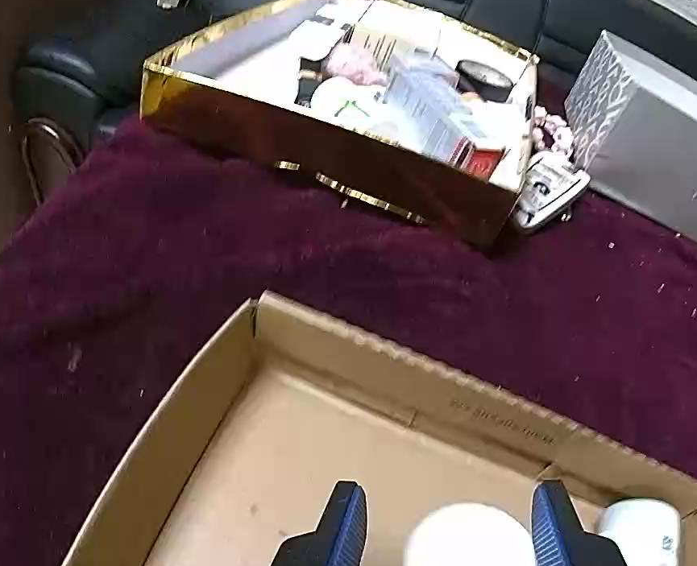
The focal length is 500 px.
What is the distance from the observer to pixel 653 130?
29.7 centimetres

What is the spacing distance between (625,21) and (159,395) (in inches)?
55.91

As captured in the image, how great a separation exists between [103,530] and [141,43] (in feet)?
3.79

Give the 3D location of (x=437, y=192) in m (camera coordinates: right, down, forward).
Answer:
(0.045, -0.048, 0.254)

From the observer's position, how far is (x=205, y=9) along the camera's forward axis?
1167mm

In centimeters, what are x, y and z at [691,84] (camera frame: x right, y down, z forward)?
(33.7, -22.9, 39.7)

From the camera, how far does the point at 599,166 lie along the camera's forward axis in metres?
0.33

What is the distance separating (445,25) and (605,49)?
155 mm

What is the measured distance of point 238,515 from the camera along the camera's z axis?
154 millimetres

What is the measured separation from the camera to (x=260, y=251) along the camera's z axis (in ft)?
0.77

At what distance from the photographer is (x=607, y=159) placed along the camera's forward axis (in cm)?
32.8

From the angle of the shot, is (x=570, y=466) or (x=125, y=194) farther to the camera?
(x=125, y=194)

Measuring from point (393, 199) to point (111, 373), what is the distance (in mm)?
166

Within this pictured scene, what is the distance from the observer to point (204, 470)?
163 mm

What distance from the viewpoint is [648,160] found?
1.028 feet

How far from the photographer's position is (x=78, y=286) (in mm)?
201

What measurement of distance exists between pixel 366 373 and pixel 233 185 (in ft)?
0.46

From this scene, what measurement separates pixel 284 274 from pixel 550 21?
1223 mm

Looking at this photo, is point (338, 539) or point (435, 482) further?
point (435, 482)

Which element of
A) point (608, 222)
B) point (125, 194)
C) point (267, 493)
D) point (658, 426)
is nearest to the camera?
point (267, 493)

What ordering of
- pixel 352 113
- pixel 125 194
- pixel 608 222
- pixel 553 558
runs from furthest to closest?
pixel 608 222 > pixel 352 113 > pixel 125 194 > pixel 553 558

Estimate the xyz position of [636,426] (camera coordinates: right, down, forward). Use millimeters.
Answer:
(142, 69, 208)

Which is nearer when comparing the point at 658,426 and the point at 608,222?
the point at 658,426
